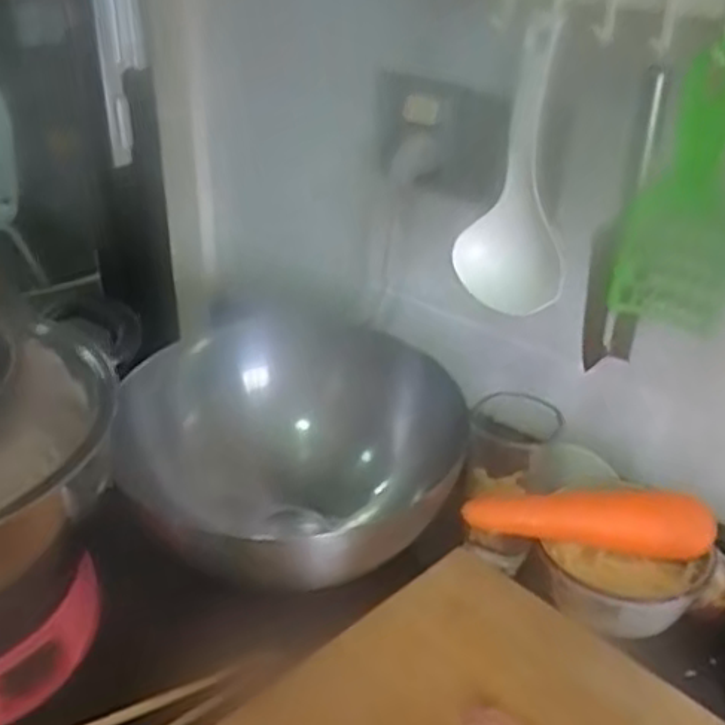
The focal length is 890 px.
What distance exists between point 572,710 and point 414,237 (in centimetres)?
38.3

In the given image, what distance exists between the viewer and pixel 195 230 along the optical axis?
36.16 inches

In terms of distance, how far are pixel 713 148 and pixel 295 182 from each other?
0.492 m

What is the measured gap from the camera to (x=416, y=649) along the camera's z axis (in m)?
0.603

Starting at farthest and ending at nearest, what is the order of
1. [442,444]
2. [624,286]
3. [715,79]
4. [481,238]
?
[442,444] > [481,238] > [624,286] > [715,79]

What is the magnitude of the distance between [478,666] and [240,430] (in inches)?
9.85

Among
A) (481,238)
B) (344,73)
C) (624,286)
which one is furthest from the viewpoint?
(344,73)

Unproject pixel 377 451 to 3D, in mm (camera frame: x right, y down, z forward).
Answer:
(11, 69, 683)

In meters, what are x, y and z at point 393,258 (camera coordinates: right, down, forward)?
(0.027, -0.090, 0.766)

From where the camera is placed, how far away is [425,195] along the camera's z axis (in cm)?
72.0

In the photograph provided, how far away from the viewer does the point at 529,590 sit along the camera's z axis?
67.0 cm

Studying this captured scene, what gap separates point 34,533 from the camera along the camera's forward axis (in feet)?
1.735

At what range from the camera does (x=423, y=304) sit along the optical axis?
78.0cm

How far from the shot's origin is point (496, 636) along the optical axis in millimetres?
615

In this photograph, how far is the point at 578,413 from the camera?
734 mm

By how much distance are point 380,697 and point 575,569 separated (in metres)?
0.161

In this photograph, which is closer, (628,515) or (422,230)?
(628,515)

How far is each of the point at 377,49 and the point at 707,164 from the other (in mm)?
426

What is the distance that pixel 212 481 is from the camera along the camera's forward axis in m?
0.671

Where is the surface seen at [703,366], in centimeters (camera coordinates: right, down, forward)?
(24.3, 0.3, 63.8)

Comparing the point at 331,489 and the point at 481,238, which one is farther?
the point at 331,489

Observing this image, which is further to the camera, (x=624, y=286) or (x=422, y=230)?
(x=422, y=230)

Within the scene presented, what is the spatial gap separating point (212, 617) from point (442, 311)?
1.047 feet
